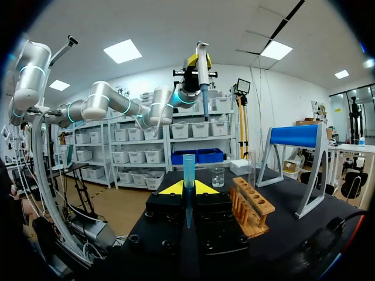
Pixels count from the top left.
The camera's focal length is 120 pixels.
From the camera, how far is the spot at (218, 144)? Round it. 2.5 meters
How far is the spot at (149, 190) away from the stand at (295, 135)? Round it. 2.3 meters
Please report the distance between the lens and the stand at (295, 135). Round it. 0.3 meters
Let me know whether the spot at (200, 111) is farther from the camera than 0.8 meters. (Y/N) Y
